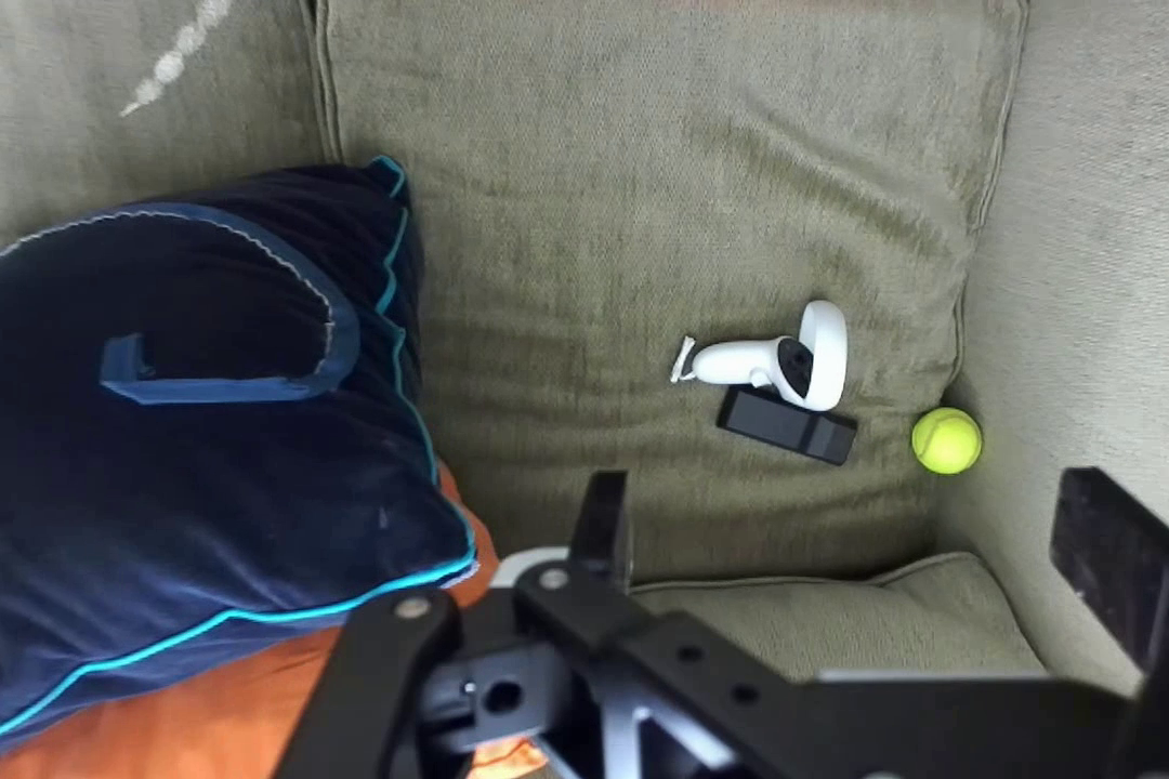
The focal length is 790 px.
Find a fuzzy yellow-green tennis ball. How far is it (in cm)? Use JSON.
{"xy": [945, 439], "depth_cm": 74.1}
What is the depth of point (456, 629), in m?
0.108
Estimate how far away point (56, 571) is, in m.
0.332
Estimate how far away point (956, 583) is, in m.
0.726
